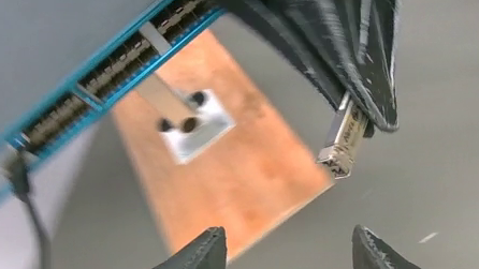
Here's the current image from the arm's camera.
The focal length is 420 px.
How far off is the brown wooden board at column 256, row 177 from whoever took this picture in centimeters? Number only.
56.1

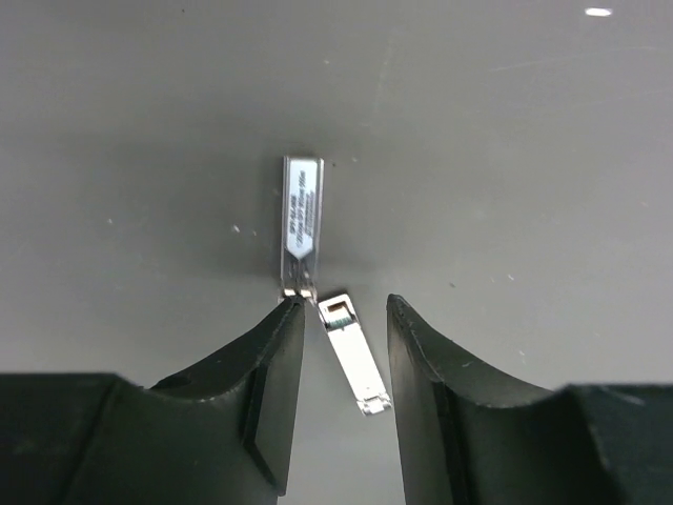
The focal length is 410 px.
How far off is the silver labelled module at column 302, row 174 from whoever took this picture in centimeters? Number only.
14.6

